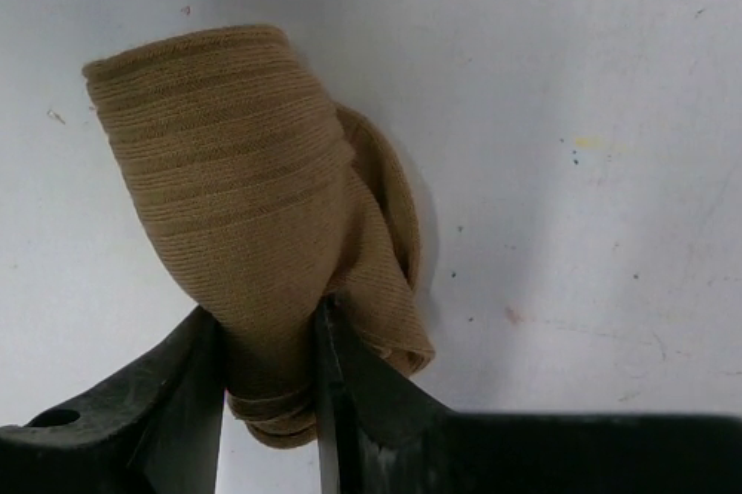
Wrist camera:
Say whether the tan-brown ribbed sock at (270, 193) is less than 0.02 m from the pincer tips. Return a boolean. -> False
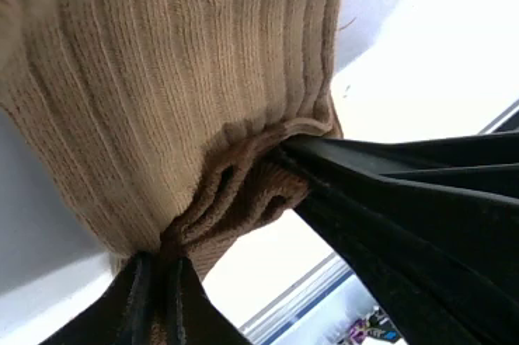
Say whether the tan-brown ribbed sock at (139, 6) is less than 0.058 m from the pincer tips. Return a boolean. -> False
